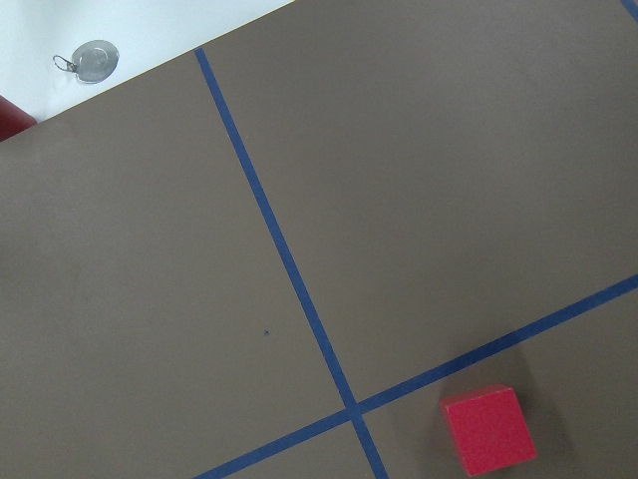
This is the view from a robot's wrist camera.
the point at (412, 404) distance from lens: 15.4 inches
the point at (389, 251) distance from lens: 16.6 inches
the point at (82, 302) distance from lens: 17.7 inches
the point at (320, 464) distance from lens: 15.3 inches
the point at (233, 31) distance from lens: 19.7 inches
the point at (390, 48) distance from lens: 18.5 inches
